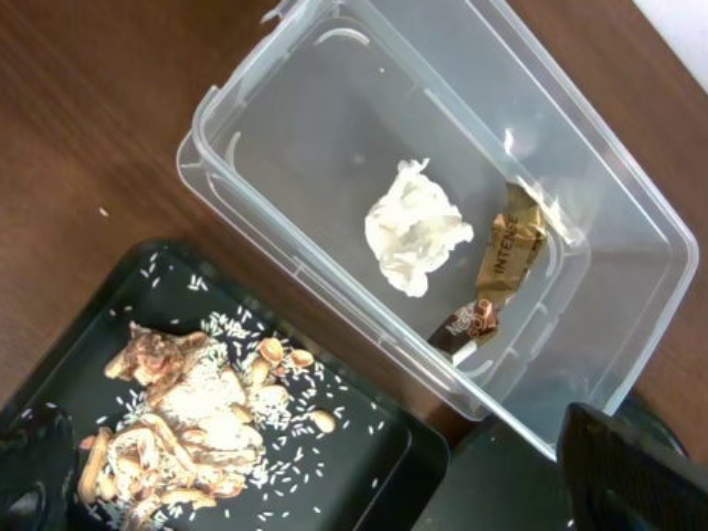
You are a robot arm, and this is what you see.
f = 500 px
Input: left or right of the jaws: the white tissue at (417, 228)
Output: From what I can see, right.
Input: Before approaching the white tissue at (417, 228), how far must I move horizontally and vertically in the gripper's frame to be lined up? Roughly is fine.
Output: You'd move 7 centimetres right and 6 centimetres down.
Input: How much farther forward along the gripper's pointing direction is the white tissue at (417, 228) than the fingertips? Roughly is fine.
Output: The white tissue at (417, 228): 25 centimetres.
